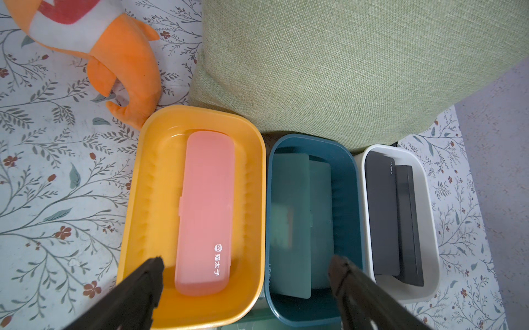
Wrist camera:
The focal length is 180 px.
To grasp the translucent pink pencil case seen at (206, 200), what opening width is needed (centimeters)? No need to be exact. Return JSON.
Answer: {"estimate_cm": 7}
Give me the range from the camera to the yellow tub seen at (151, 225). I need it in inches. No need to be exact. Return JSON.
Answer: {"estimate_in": 10}
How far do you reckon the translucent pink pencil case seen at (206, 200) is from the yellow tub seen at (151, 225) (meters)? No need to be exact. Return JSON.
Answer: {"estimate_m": 0.08}
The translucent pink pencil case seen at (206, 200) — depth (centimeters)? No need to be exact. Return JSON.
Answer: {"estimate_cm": 27}
